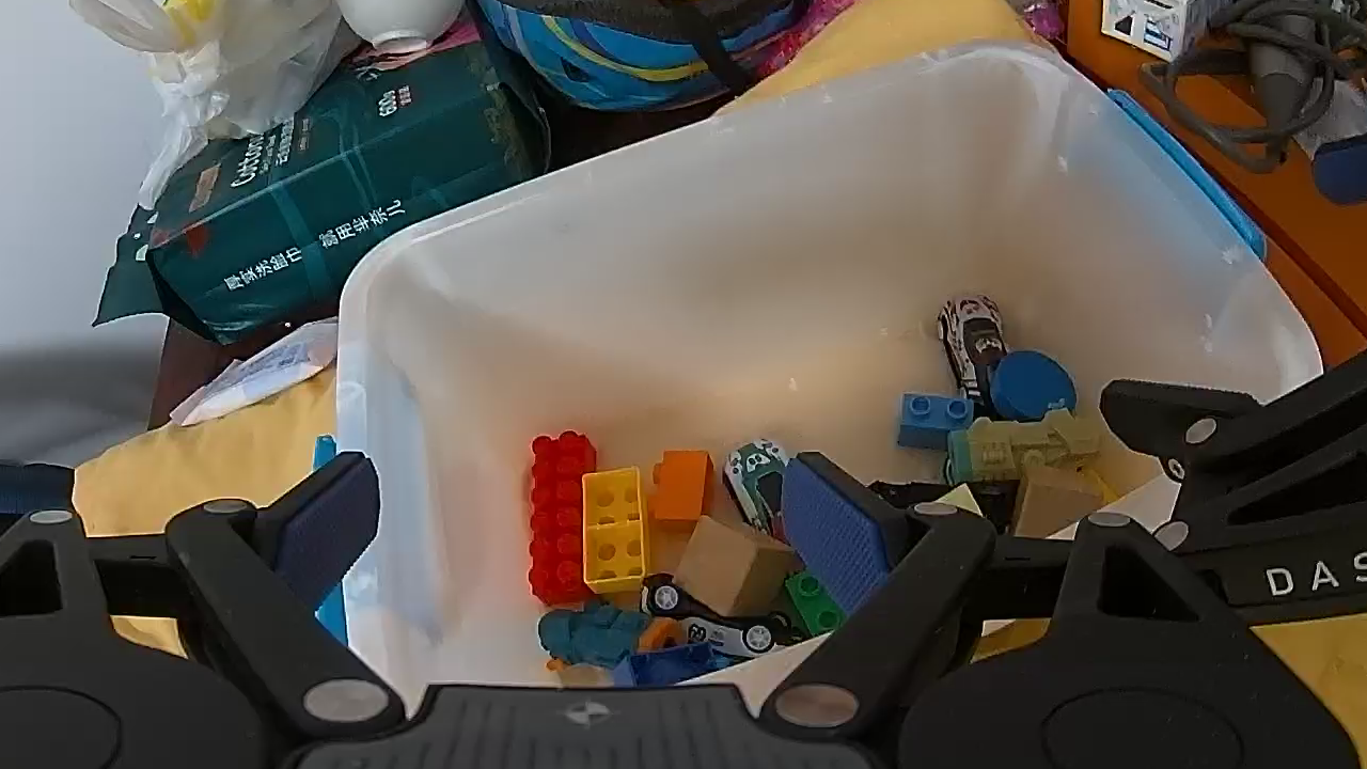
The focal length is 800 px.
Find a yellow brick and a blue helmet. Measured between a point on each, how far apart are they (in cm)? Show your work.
Yellow brick: at (614, 526), depth ≈ 30.4 cm
Blue helmet: at (633, 40), depth ≈ 44.6 cm
Difference in the image plane ≈ 23.7 cm
Depth difference = 44.6 - 30.4 = 14.2 cm
Straight-line distance = sqrt(difference in the image plane^2 + depth difference^2) = sqrt(23.7^2 + 14.2^2) = 27.6 cm
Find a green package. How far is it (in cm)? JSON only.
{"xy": [345, 189], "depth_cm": 46.9}
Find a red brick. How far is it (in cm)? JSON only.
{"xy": [559, 515], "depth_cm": 31.6}
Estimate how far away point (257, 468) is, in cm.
37.2
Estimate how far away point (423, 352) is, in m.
0.276
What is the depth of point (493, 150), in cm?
47.3
